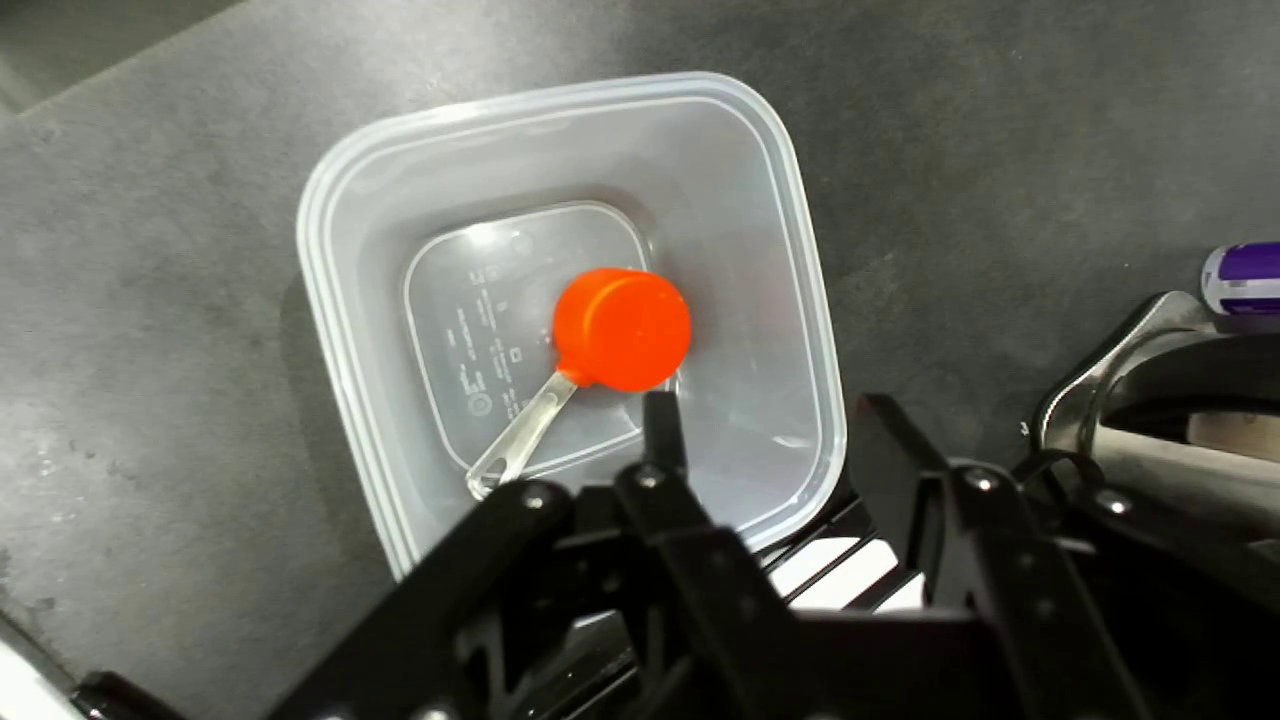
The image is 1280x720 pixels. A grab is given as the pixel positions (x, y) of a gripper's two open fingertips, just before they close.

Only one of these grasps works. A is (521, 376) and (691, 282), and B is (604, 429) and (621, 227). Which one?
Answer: B

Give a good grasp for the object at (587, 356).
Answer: [[601, 409], [620, 248]]

